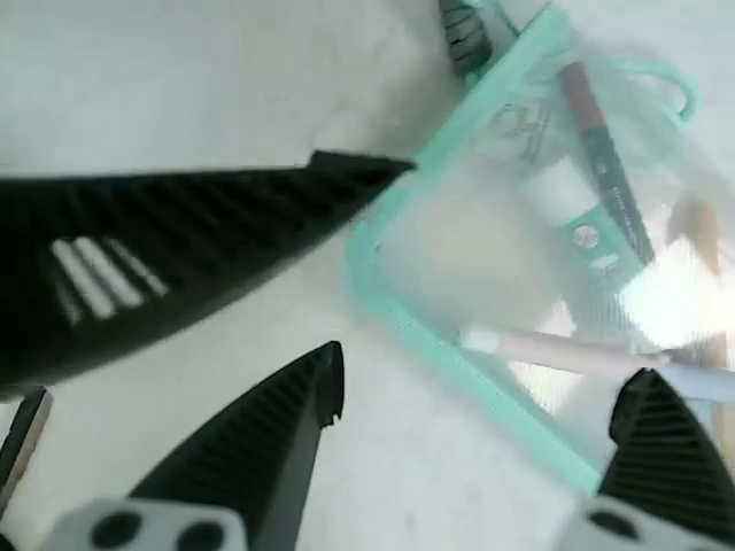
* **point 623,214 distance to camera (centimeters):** 21.0
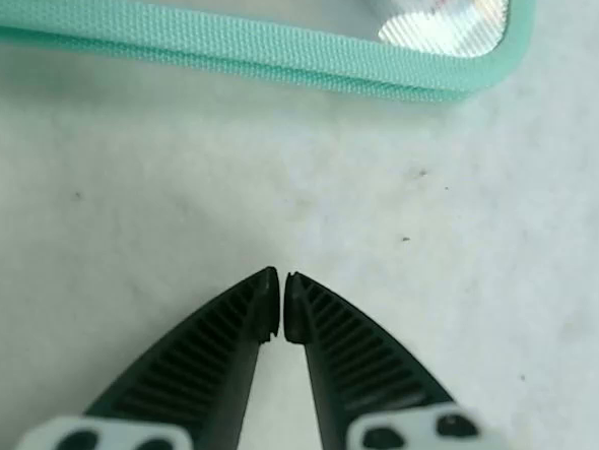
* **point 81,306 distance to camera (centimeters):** 14.9
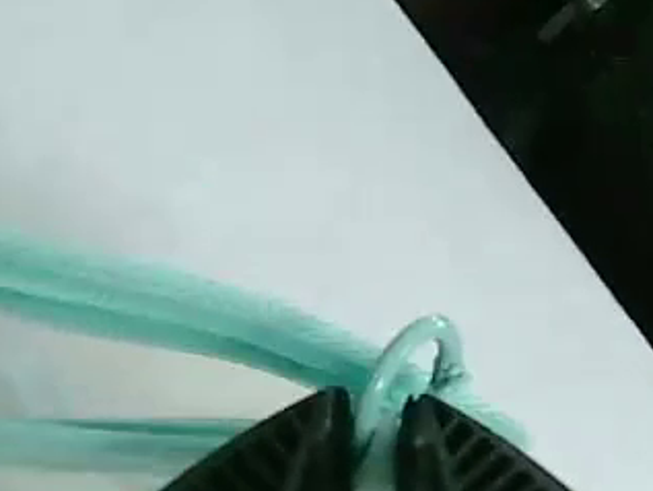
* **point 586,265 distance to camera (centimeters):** 50.2
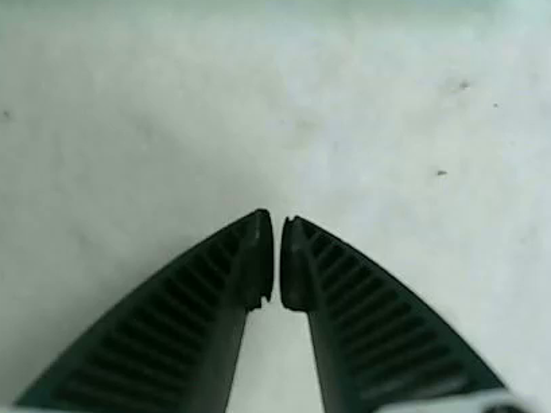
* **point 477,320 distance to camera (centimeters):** 15.9
